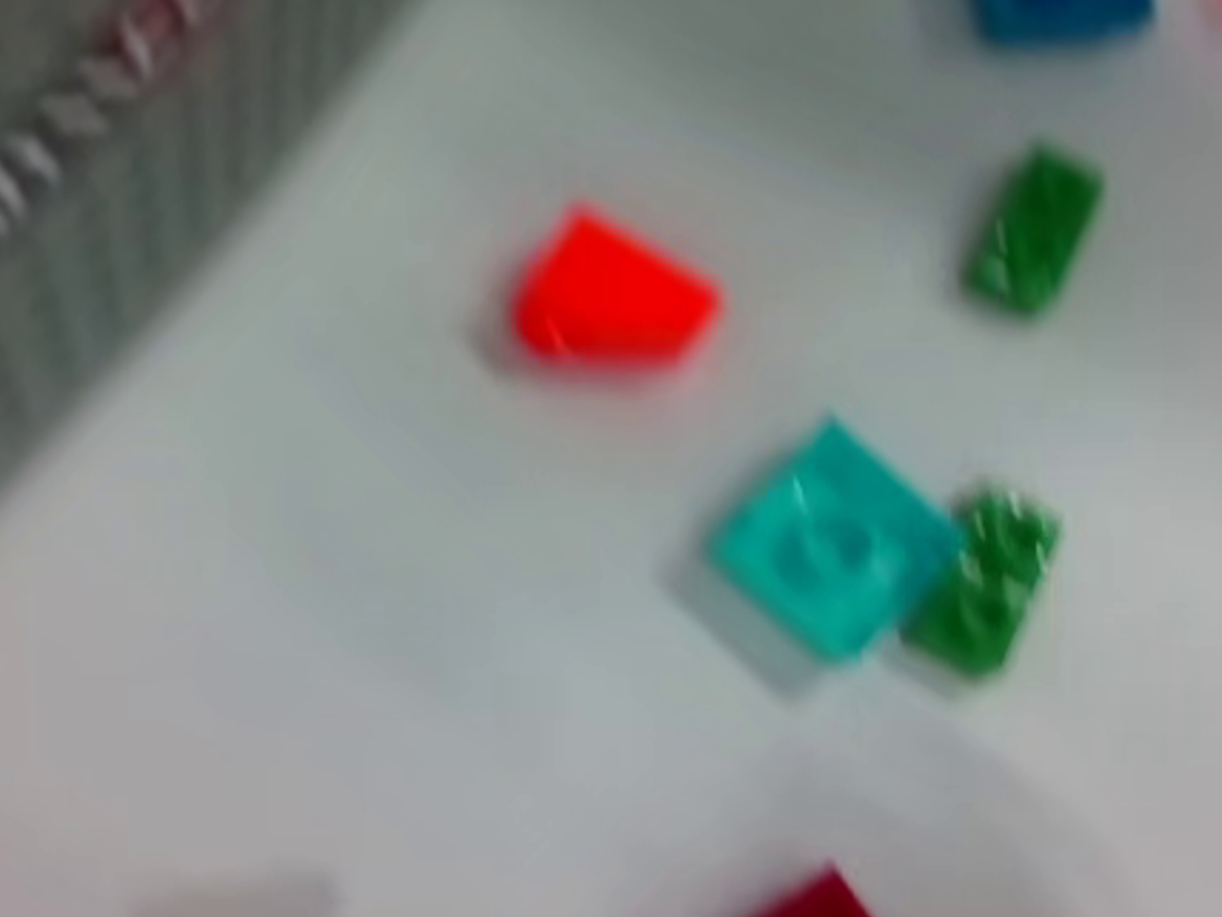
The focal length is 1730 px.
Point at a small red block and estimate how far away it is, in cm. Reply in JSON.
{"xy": [603, 298], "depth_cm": 30.1}
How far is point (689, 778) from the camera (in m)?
0.288
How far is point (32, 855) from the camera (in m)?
0.269
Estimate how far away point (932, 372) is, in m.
0.322
